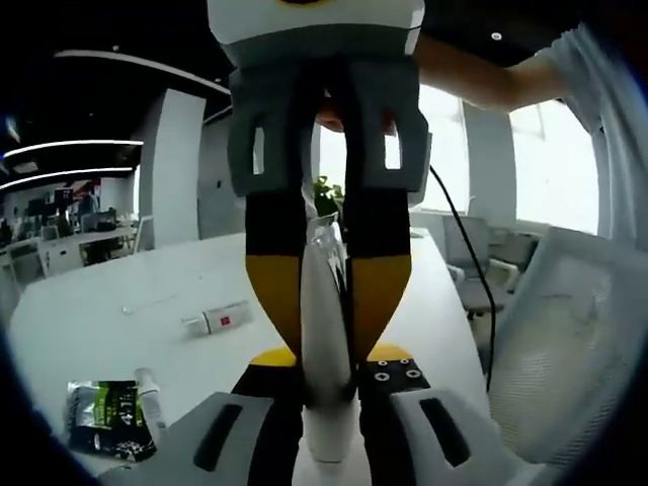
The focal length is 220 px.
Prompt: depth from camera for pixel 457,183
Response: About 1999 mm

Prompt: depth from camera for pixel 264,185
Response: About 73 mm

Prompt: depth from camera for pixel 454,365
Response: About 208 mm

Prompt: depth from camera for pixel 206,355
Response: About 223 mm

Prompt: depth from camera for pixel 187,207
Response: About 2443 mm

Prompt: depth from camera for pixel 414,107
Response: About 65 mm

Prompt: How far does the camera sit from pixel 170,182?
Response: About 2125 mm

